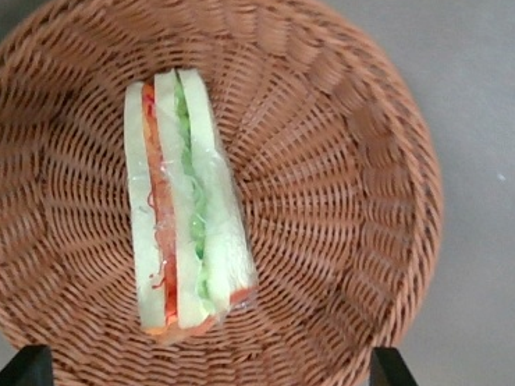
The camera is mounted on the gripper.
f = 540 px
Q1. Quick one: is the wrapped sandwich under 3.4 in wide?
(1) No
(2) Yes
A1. 2

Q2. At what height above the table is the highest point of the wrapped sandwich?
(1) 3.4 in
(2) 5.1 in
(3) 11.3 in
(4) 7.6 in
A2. 2

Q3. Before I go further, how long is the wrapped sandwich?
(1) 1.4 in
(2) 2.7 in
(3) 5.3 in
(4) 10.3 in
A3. 3

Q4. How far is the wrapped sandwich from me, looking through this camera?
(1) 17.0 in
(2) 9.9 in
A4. 2

